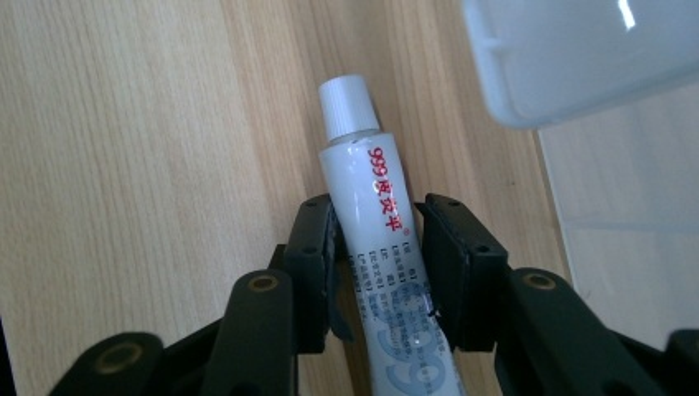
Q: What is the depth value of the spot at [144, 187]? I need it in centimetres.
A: 10.8 cm
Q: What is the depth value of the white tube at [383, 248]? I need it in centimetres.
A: 8.4 cm
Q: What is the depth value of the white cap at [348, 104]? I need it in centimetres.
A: 8.7 cm
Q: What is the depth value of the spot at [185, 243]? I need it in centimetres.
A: 10.8 cm
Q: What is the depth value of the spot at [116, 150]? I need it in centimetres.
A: 10.8 cm
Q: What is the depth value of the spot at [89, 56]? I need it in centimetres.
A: 10.9 cm
